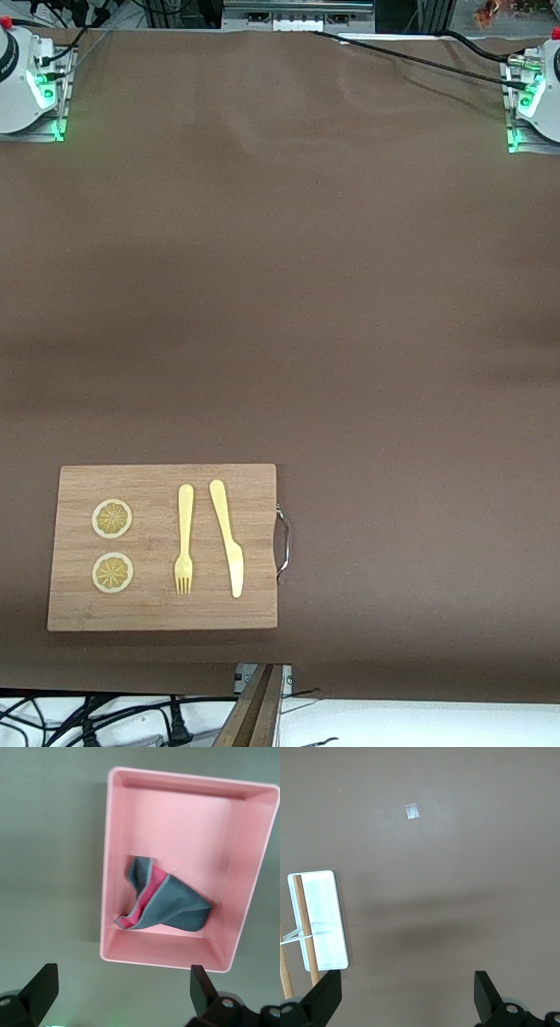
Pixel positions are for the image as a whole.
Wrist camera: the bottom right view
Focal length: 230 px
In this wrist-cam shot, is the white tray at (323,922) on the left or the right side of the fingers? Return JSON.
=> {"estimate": "left"}
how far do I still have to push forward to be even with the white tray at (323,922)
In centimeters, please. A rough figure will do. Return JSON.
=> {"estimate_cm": 36}
